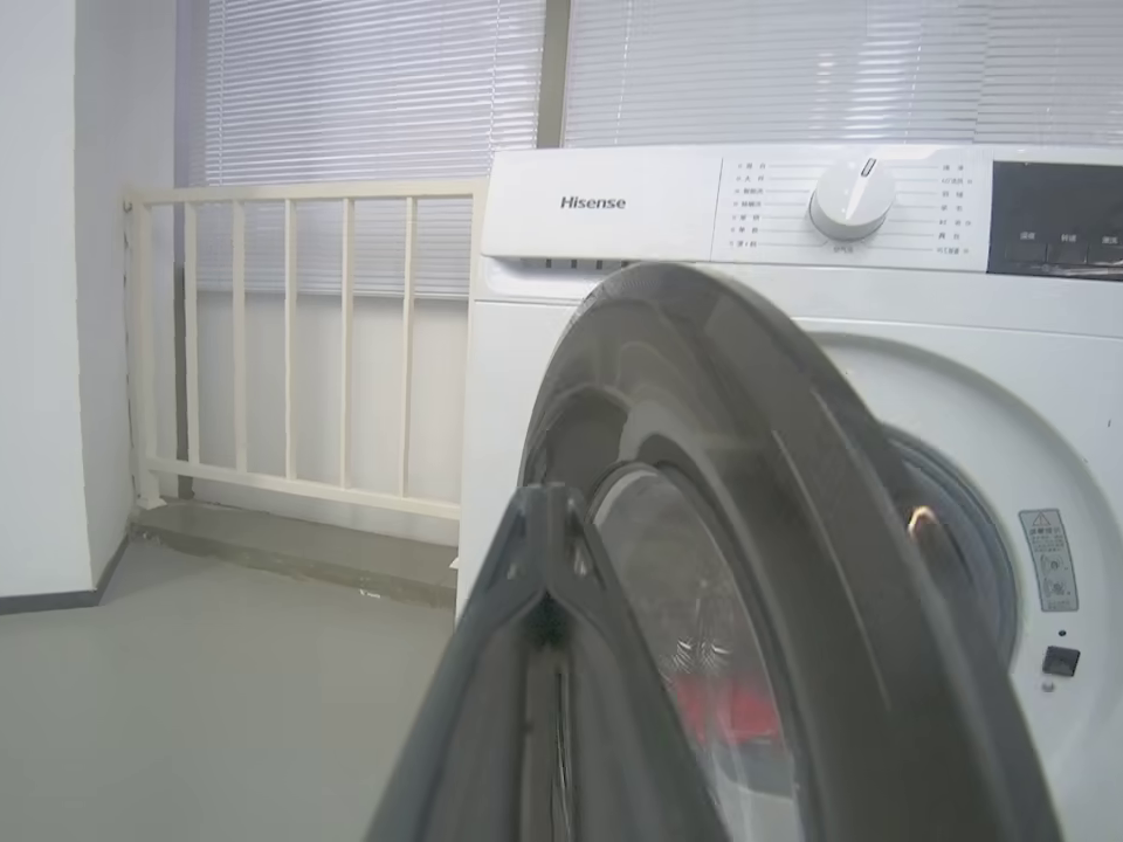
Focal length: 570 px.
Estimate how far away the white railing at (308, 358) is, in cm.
134.5
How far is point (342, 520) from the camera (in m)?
1.478
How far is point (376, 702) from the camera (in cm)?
101.0
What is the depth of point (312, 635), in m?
1.186
